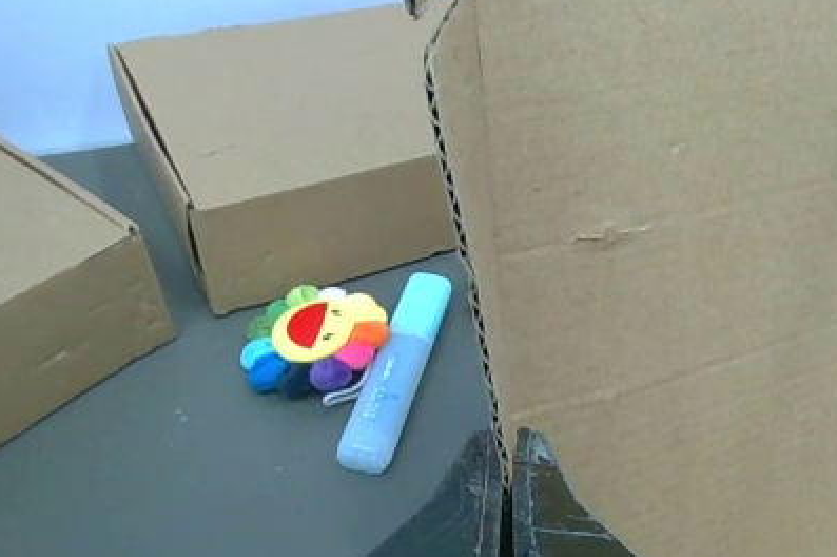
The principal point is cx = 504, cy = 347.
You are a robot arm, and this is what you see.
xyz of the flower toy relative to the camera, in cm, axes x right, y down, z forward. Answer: (-8.7, -0.3, 38.4)
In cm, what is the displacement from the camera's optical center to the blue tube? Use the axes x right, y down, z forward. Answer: (-5.7, 4.0, 35.1)
